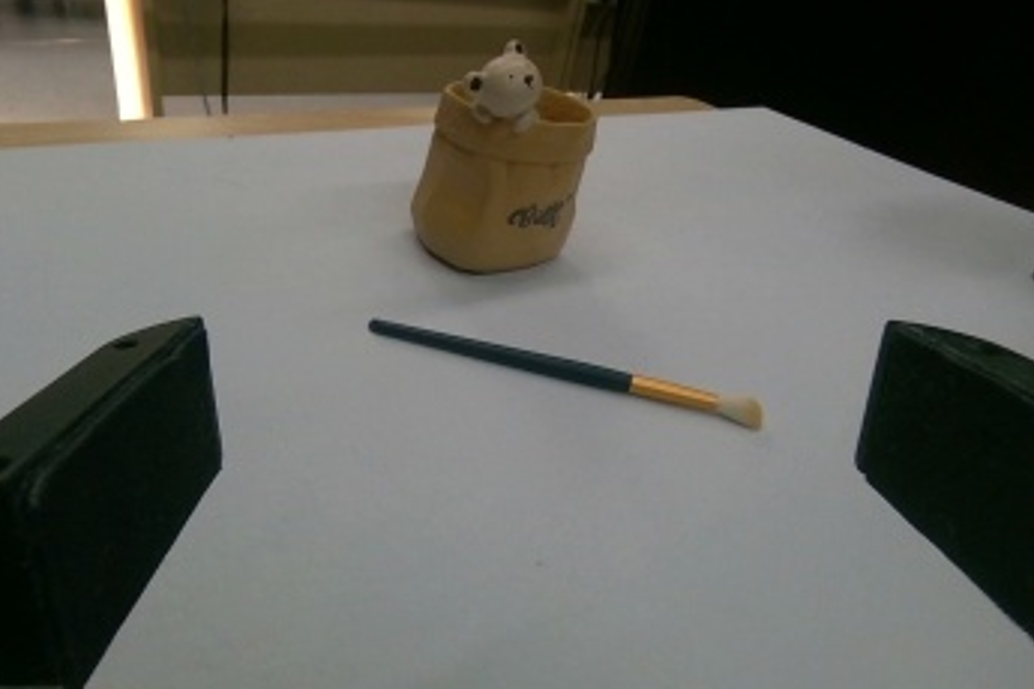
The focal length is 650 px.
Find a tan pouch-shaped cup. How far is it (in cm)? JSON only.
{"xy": [496, 196], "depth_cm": 29.9}
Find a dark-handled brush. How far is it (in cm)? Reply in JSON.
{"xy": [555, 369], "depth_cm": 26.5}
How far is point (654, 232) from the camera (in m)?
0.404
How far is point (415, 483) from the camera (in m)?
0.209
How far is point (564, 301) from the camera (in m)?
0.319
